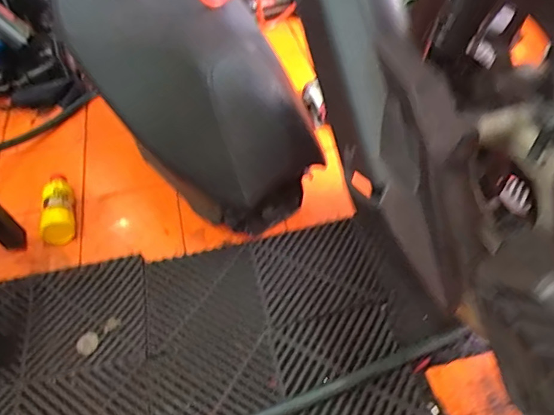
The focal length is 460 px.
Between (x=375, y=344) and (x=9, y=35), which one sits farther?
(x=9, y=35)

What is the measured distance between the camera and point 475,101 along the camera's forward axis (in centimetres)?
56.3

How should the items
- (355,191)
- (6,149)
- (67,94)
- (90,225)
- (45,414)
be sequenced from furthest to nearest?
(67,94) > (6,149) > (90,225) > (45,414) > (355,191)

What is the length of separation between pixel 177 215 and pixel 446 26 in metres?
0.60

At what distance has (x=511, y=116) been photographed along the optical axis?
47.6 cm

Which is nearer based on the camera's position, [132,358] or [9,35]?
[132,358]

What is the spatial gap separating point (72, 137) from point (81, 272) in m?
0.41

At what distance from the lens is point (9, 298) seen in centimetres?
76.8

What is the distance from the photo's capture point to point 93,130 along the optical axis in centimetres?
108.2

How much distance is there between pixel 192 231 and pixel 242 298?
18.5 cm

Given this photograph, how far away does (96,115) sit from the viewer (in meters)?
1.10

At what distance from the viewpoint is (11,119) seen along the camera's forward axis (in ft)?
3.90

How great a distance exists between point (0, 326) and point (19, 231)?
183 millimetres

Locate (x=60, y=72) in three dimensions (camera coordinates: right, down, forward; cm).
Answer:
(-50.2, -31.2, 106.2)

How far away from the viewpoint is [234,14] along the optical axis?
919 millimetres

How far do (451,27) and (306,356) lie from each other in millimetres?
513

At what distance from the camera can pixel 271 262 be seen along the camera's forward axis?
84.2 cm

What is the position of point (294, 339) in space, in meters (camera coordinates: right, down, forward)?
(0.029, 0.214, 0.746)

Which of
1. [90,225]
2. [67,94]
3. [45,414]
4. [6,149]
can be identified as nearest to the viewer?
[45,414]

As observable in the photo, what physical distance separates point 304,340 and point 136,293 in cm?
30.3

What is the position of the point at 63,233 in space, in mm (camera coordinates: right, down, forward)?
(-401, 49, 860)

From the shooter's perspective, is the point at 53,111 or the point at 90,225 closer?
the point at 90,225

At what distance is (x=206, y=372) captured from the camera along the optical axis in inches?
28.18
